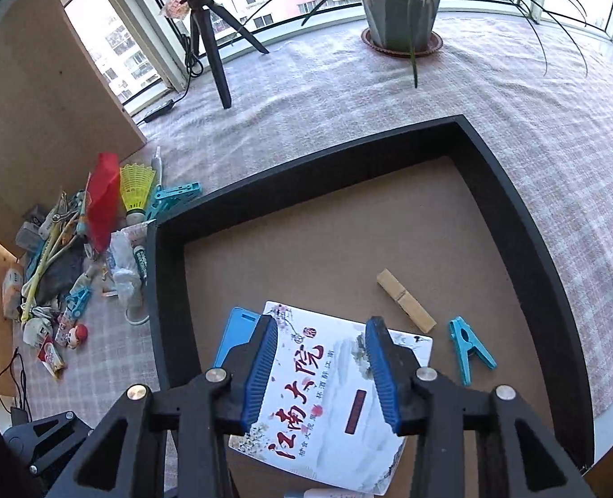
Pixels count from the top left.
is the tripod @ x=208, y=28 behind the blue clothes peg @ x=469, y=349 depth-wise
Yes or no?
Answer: yes
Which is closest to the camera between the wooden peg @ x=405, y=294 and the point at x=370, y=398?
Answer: the point at x=370, y=398
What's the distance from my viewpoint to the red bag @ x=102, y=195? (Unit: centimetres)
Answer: around 25.8cm
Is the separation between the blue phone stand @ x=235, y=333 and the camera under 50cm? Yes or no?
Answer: yes
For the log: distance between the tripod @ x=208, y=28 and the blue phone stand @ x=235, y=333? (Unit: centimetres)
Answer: around 38.5cm
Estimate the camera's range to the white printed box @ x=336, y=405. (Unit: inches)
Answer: around 6.3in
